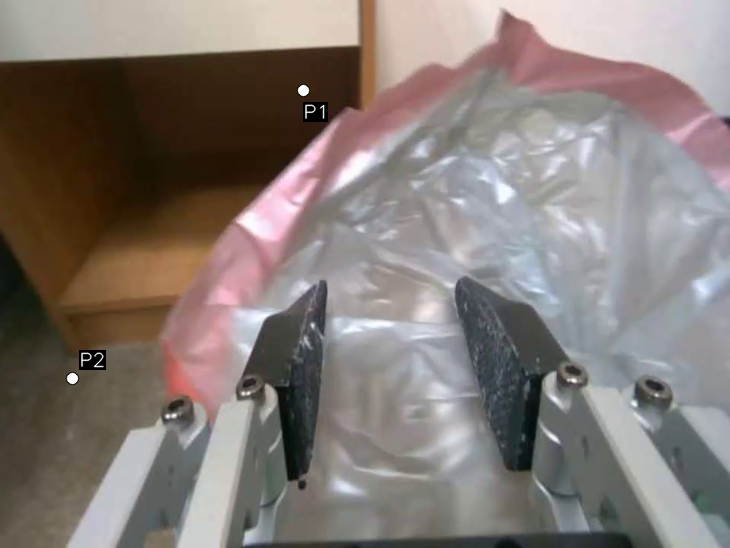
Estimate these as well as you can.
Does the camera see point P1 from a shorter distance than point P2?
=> No.
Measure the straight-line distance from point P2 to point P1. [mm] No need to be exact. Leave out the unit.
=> 480
